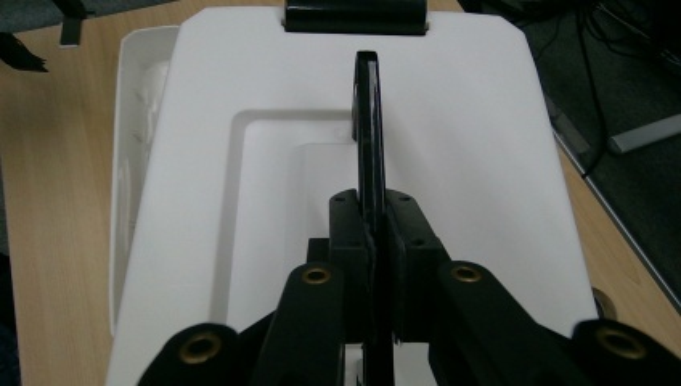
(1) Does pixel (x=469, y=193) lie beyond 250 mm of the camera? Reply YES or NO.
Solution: NO.
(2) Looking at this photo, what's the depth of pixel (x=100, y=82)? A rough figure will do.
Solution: About 41 cm.
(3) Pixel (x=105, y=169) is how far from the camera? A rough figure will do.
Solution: It's 37 cm away.
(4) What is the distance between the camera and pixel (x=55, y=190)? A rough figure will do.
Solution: Somewhere near 36 cm.
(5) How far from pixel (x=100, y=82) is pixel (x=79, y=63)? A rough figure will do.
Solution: I get 4 cm.
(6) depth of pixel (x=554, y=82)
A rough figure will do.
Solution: Pixel (x=554, y=82) sits about 133 cm away.
